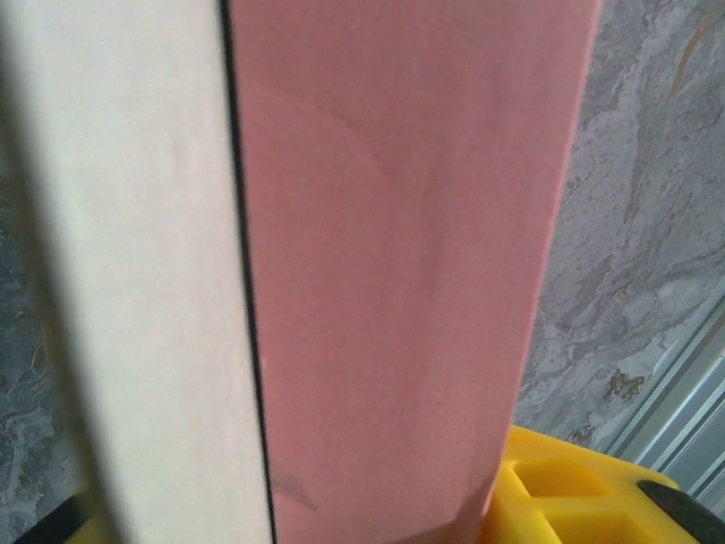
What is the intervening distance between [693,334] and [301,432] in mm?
212

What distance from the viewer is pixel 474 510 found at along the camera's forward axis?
2.42 inches

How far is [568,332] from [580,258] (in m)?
0.04

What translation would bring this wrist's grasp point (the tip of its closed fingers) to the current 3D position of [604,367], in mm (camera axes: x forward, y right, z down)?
(112, 109, 9)

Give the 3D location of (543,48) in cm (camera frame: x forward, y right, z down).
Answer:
(4.1, 1.6, -2.1)

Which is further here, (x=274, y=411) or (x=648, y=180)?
(x=648, y=180)

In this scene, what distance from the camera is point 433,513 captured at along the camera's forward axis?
2.41 inches

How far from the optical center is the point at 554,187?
0.150 feet

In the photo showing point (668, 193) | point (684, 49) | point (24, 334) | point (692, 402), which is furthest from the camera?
point (692, 402)

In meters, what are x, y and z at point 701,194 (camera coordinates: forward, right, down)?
(0.172, 0.130, -0.031)

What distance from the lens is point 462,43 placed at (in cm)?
4.0

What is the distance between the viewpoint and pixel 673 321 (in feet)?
0.64

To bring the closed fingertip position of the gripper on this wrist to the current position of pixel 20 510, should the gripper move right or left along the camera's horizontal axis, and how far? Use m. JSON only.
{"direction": "left", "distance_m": 0.190}

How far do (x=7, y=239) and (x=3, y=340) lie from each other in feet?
0.17

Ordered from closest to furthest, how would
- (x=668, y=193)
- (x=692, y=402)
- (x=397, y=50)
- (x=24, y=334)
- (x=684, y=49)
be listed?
(x=397, y=50)
(x=684, y=49)
(x=668, y=193)
(x=24, y=334)
(x=692, y=402)

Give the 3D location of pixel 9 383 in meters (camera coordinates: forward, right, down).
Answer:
(0.205, -0.167, 0.052)

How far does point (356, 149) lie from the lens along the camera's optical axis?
43mm

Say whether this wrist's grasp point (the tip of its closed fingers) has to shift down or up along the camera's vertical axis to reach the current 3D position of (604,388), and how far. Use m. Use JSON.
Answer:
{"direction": "down", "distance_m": 0.020}

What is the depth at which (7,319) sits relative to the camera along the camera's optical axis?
191 millimetres

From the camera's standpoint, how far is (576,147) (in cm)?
16.4

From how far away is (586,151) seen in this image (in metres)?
0.16

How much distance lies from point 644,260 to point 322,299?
18.0cm

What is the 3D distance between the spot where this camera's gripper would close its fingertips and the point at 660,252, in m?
0.15

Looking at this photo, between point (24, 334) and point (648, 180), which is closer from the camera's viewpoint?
point (648, 180)

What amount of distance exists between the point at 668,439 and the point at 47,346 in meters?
0.30

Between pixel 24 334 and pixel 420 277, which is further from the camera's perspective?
pixel 24 334

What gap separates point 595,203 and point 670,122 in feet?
0.12
